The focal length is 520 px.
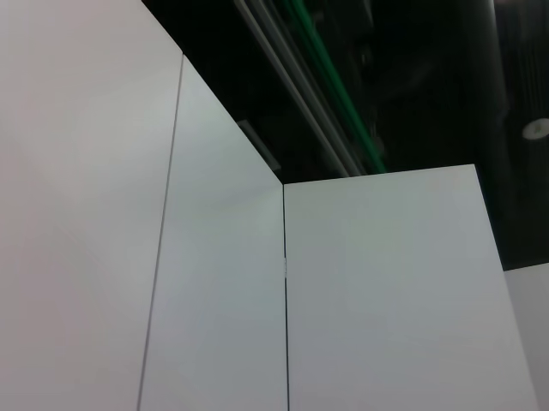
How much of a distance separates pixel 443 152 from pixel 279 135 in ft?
4.630

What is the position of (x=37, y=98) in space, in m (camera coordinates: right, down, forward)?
(-0.223, -0.106, 0.509)

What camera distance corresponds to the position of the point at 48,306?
1.533 feet

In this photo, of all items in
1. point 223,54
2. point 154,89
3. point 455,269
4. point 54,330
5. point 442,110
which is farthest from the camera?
point 442,110

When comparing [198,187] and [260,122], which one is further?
[260,122]

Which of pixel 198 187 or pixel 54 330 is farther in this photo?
pixel 198 187

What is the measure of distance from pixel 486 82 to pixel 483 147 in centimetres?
62.8

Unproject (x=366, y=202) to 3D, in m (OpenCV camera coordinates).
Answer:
(0.214, -0.012, 1.142)

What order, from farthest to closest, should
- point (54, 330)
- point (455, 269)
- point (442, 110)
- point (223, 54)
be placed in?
point (442, 110)
point (223, 54)
point (455, 269)
point (54, 330)

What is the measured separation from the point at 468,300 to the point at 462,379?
0.492ft

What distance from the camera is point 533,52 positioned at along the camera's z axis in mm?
3022

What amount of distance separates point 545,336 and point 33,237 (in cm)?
135.1

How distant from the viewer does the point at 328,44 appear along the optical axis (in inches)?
109.83

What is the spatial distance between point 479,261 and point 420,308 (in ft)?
0.492

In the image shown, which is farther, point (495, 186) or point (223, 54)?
point (495, 186)

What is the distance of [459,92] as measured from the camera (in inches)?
129.49

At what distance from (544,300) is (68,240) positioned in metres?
1.355

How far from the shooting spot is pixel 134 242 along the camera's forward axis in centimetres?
60.8

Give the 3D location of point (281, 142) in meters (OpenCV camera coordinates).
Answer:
(0.077, -0.388, 3.089)

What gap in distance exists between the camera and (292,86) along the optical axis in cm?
270.4

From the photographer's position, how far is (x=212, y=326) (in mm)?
741

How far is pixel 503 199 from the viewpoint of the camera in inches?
164.89

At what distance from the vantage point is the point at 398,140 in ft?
12.168
